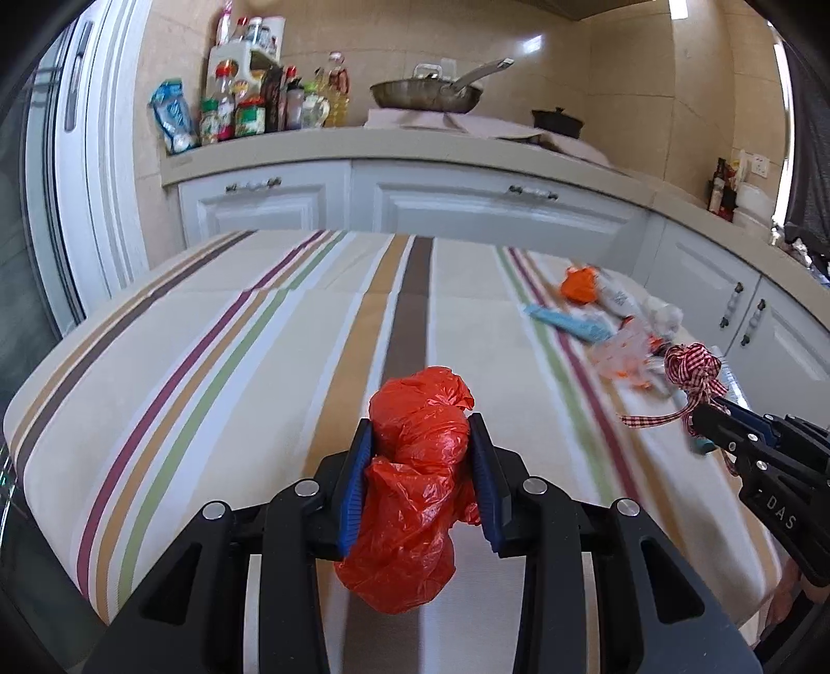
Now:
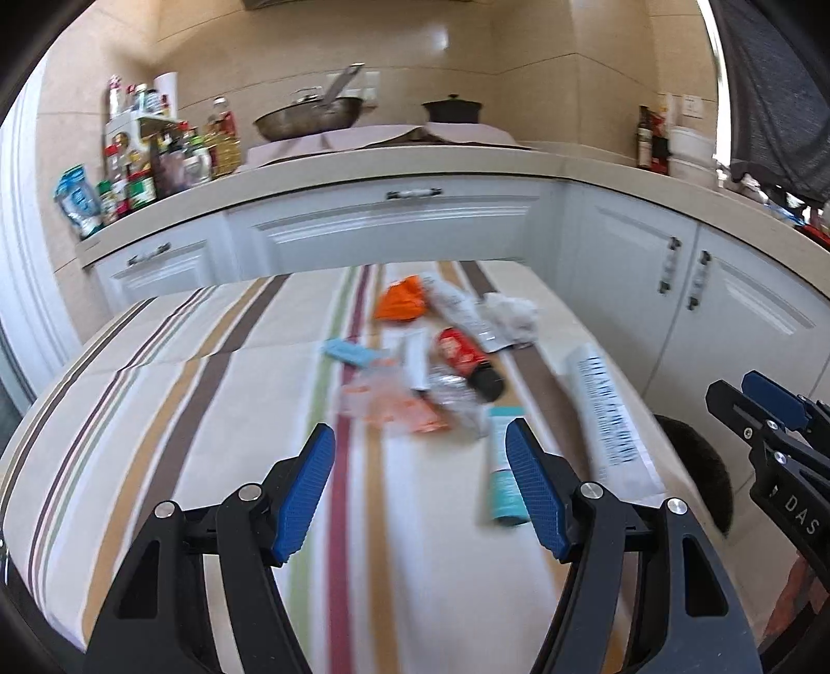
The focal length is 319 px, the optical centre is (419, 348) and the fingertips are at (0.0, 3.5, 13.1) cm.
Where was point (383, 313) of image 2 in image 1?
[568, 292]
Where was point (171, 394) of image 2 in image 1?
[358, 323]
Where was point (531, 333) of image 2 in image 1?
[674, 333]
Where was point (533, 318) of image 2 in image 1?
[678, 322]
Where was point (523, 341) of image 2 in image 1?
[669, 339]
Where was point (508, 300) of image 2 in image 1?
[664, 305]
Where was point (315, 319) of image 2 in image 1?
[496, 283]
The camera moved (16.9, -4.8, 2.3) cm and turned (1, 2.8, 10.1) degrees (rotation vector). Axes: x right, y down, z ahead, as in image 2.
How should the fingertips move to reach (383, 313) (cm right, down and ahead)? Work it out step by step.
In image 1: (568, 292)
Lens distortion: too large to triangulate
Estimated depth ≈ 30.3 cm
Right of the camera = (x - centre x) * depth / focal length = (383 - 419) * 30.3 / 319 = -3.4 cm
Down from the camera = (y - centre y) * depth / focal length = (313 - 348) * 30.3 / 319 = -3.3 cm
Offset = (right, down, depth) - fingertips = (-3.4, -3.3, 30.3) - (0.0, 3.5, 13.1) = (-3.4, -6.8, 17.2) cm
Would the fingertips close on that exact spot? no
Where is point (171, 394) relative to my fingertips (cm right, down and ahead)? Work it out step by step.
In image 1: (358, 323)
Lens distortion: too large to triangulate
Estimated depth ≈ 23.0 cm
Right of the camera ≈ -23.2 cm
Down from the camera ≈ 4.3 cm
Offset = (right, down, depth) - fingertips = (-23.2, 4.3, 23.0) - (0.0, 3.5, 13.1) = (-23.2, 0.8, 9.9) cm
Would the fingertips close on that exact spot? no
